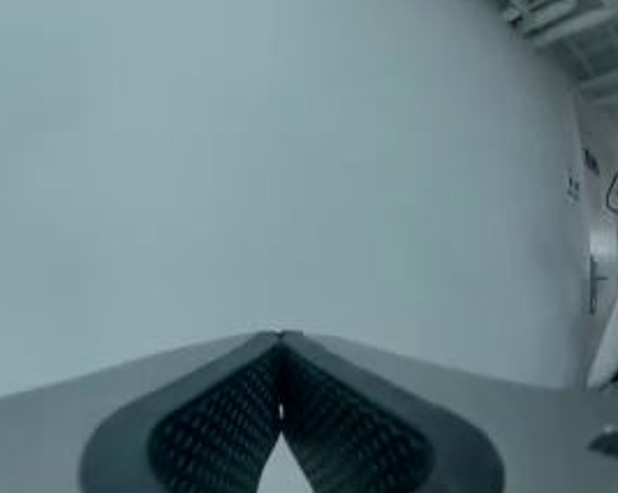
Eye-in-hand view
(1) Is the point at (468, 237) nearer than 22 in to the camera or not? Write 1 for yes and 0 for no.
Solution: 0
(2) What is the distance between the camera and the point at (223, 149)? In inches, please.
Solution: ~24.2 in
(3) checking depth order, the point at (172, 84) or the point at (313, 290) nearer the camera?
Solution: the point at (172, 84)
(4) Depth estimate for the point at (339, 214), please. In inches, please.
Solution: ~29.8 in
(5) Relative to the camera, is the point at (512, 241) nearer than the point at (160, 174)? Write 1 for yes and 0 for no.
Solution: 0
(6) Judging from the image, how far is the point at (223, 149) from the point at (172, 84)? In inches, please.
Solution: ~6.1 in
